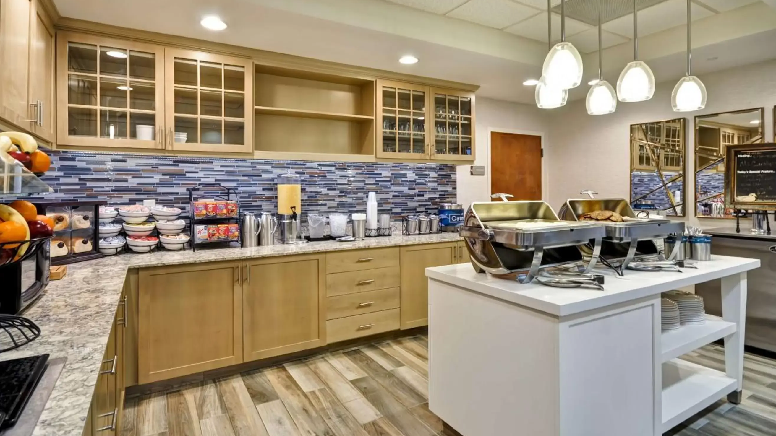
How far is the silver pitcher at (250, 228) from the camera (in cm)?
312.7
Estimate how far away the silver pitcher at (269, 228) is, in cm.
319.5
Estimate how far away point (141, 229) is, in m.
2.748
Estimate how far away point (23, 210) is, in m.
1.354
